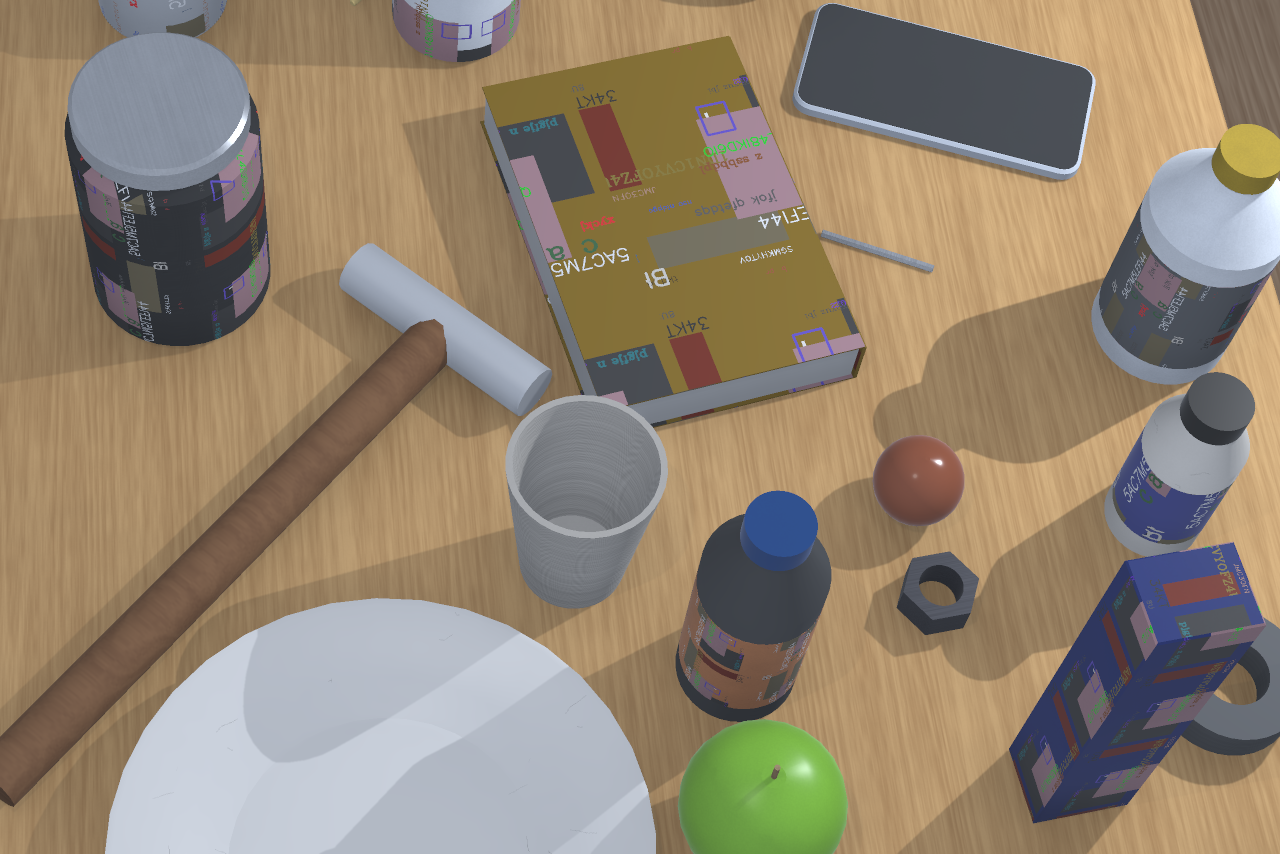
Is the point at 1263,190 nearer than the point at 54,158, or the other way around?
the point at 1263,190

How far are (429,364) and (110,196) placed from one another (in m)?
0.17

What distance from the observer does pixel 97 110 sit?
1010 millimetres

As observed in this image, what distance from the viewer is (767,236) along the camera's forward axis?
1.15 metres

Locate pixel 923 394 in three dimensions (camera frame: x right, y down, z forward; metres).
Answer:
(0.139, -0.016, 1.145)

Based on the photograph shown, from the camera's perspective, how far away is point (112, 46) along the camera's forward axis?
1027 millimetres

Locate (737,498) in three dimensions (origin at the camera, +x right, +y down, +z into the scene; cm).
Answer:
(4.6, 3.4, 110.6)

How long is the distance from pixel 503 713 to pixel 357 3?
41.0cm

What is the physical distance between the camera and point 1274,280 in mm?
2199

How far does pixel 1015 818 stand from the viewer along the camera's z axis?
3.411 ft

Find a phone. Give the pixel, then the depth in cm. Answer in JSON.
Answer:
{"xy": [945, 91], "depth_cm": 122.9}

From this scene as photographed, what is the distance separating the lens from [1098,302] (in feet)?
3.82

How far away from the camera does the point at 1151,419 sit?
1.06 meters

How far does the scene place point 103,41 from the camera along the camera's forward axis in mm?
1204

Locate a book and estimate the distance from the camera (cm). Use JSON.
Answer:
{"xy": [669, 233], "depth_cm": 114.2}

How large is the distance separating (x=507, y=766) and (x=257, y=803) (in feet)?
0.36

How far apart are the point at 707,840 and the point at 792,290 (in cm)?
29.0

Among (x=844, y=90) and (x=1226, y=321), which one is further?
(x=844, y=90)

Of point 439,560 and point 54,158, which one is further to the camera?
point 54,158
